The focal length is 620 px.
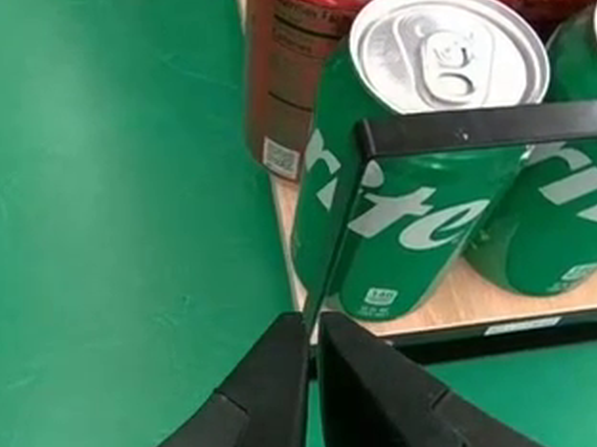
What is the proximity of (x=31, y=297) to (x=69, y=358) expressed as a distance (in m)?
0.038

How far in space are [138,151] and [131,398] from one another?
0.138 metres

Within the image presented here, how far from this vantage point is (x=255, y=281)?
313 millimetres

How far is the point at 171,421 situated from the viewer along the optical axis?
274mm

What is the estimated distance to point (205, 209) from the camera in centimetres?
33.1

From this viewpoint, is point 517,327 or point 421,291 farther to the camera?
point 517,327

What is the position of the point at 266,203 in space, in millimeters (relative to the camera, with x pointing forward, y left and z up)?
(337, 18, 11)

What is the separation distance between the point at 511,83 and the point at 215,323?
0.603 feet

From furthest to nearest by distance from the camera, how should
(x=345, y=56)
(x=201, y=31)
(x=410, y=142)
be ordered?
(x=201, y=31)
(x=345, y=56)
(x=410, y=142)

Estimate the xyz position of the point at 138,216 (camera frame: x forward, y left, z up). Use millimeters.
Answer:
(325, 84, 3)

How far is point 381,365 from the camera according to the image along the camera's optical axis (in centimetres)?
8.3

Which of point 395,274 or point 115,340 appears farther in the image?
point 115,340

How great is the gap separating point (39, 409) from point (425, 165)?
20.9 centimetres

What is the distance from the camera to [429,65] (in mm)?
167

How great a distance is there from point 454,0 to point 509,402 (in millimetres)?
194

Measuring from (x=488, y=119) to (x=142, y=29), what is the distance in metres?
0.304

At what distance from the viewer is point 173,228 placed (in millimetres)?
323

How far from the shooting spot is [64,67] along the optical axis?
1.218ft

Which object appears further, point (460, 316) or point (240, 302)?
point (240, 302)

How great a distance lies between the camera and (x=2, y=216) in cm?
31.6

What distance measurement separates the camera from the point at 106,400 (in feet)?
0.904

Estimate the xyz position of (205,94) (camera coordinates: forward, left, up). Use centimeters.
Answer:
(37.1, 5.6, 7.7)

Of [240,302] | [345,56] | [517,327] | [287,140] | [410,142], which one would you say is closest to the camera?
[410,142]
